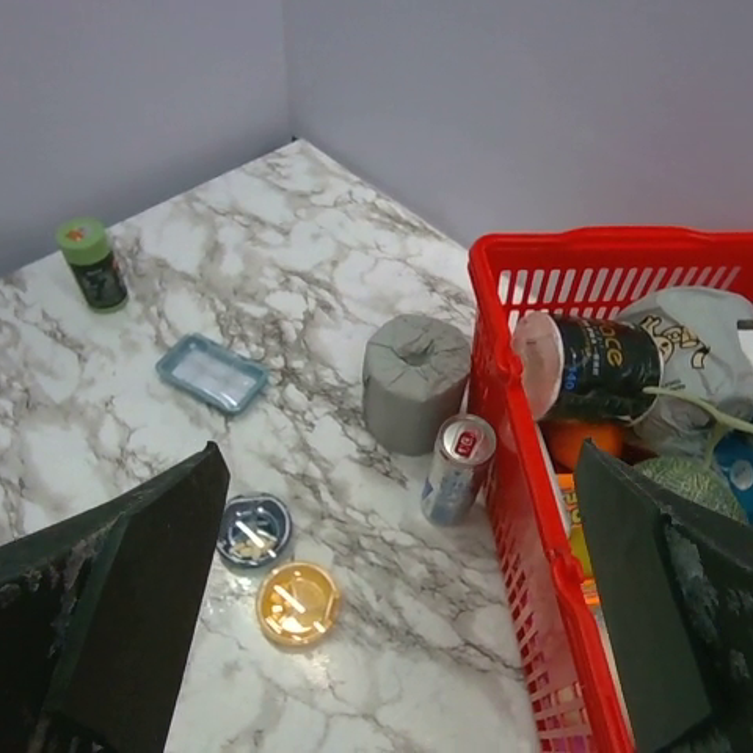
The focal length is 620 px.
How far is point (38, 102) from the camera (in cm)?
70.5
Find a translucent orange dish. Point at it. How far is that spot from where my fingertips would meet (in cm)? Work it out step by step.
Where the fingertips would meet: at (399, 461), depth ≈ 14.9 cm
Translucent orange dish: at (298, 604), depth ≈ 56.2 cm
Forward = object depth - fingertip depth = 56.2 - 14.9 = 41.3 cm
Right of the fingertips ≈ -10.9 cm
Down from the fingertips ≈ 18.6 cm
Total distance = √(forward² + right² + down²) = √(41.3² + (-10.9)² + 18.6²) = 46.6 cm
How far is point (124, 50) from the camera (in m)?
0.745
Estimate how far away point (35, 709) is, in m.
0.075
